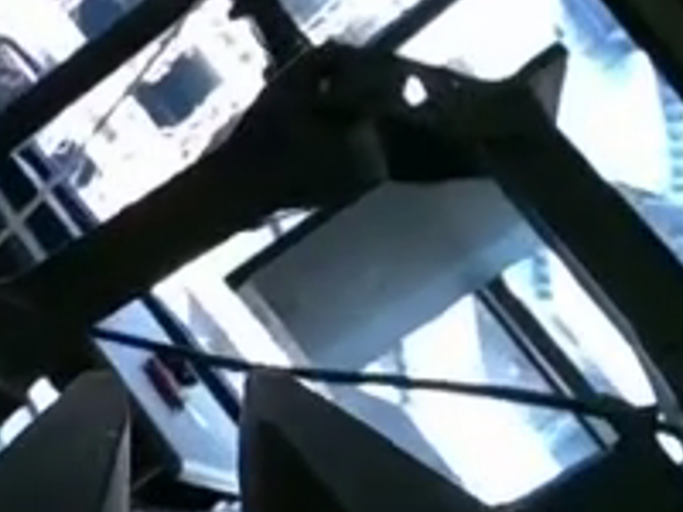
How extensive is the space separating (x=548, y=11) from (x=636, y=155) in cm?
49.1

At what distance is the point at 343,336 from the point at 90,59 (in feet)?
1.433

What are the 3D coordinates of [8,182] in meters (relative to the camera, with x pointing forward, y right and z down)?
(1.124, -0.349, -0.077)

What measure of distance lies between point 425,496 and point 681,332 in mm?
458

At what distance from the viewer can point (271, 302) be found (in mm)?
1081

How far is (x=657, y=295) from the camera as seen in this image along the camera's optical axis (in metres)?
0.528

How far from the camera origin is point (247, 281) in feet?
3.259

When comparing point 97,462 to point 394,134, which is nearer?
point 97,462

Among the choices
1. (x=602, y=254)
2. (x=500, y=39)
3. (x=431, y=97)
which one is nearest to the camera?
(x=602, y=254)

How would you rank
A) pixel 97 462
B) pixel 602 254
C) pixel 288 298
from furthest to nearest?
pixel 288 298, pixel 602 254, pixel 97 462

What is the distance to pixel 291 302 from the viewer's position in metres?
1.119

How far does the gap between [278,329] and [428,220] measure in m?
0.189

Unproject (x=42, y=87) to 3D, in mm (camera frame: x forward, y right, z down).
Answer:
(1143, -317, -181)

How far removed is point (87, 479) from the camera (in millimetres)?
77

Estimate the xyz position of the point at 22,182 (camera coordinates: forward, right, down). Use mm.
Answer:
(1131, -336, -77)

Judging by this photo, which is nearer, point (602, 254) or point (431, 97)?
point (602, 254)

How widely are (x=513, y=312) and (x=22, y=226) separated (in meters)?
2.585

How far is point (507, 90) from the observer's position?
0.588 m

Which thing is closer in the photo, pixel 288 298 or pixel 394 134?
pixel 394 134

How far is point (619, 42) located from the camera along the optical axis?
3.473 meters

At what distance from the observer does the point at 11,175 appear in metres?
1.133

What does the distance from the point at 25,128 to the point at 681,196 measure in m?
2.698

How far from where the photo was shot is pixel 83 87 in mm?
1146
